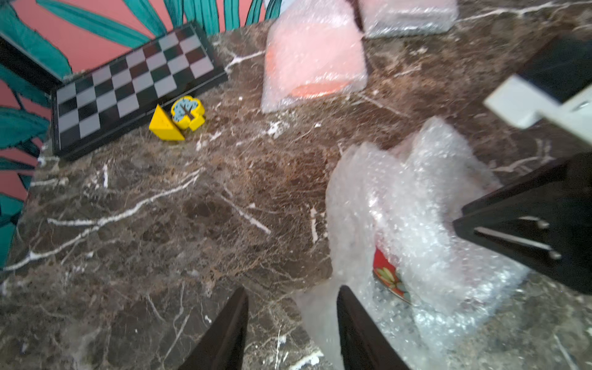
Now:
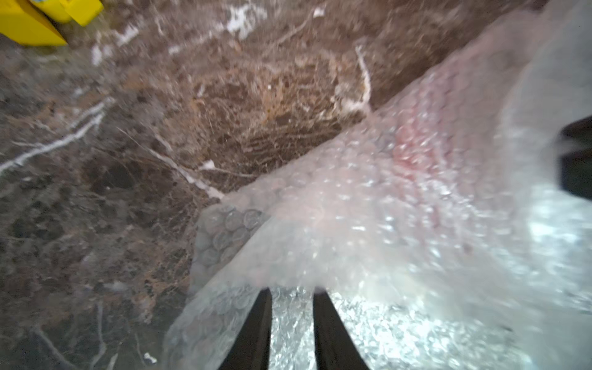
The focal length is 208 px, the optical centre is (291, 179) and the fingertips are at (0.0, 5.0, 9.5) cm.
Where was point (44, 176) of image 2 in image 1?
[163, 208]
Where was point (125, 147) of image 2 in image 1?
[207, 193]
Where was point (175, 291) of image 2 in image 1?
[226, 278]
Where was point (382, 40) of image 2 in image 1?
[353, 140]
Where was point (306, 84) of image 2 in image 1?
[309, 162]
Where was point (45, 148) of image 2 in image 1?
[166, 193]
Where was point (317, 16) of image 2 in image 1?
[317, 127]
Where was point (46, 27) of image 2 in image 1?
[176, 131]
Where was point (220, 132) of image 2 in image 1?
[260, 188]
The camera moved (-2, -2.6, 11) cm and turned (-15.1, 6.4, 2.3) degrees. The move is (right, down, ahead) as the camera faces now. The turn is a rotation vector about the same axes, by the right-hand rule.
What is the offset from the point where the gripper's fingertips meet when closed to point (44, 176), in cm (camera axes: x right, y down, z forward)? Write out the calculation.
Match in image 1: (163, 208)
Lens distortion: small
With the camera's turn undone = (163, 208) rotated by (15.1, -6.4, -2.3) degrees = (130, 159)
Parallax in x = 130 − 44 = 86 px
Pixels from centre = 130 − 291 = -161 px
Depth = (focal length × move right − pixels from centre × move ahead) ÷ parallax = (208 × (-2) − (-161) × 11) ÷ 86 = (-416 − (-1771)) ÷ 86 = 1355 ÷ 86 = 15.8 cm
Right of the camera = (x − centre x) × depth ÷ focal length = (44 − 291) × 15.8 ÷ 208 = -18.8 cm
Down from the camera = (y − centre y) × depth ÷ focal length = (176 − 179) × 15.8 ÷ 208 = -0.2 cm
From the fingertips = (right, down, depth) − fingertips = (-18.8, -0.2, 15.8) − (0.0, 5.0, 9.5) = (-18.8, -5.2, 6.3) cm
If I closed now, would that point be between the fingertips? no
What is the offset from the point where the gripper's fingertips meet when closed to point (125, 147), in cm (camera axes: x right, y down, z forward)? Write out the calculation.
Match in image 1: (207, 193)
Lens distortion: small
With the camera's turn undone = (207, 193) rotated by (15.1, -6.4, -2.3) degrees = (176, 141)
Parallax in x = 176 − 125 = 51 px
Pixels from centre = 176 − 291 = -115 px
Depth = (focal length × move right − pixels from centre × move ahead) ÷ parallax = (208 × (-2) − (-115) × 11) ÷ 51 = (-416 − (-1265)) ÷ 51 = 849 ÷ 51 = 16.6 cm
Right of the camera = (x − centre x) × depth ÷ focal length = (125 − 291) × 16.6 ÷ 208 = -13.2 cm
Down from the camera = (y − centre y) × depth ÷ focal length = (147 − 179) × 16.6 ÷ 208 = -2.6 cm
From the fingertips = (right, down, depth) − fingertips = (-13.2, -2.6, 16.6) − (0.0, 5.0, 9.5) = (-13.2, -7.6, 7.1) cm
If I closed now, would that point be between the fingertips? no
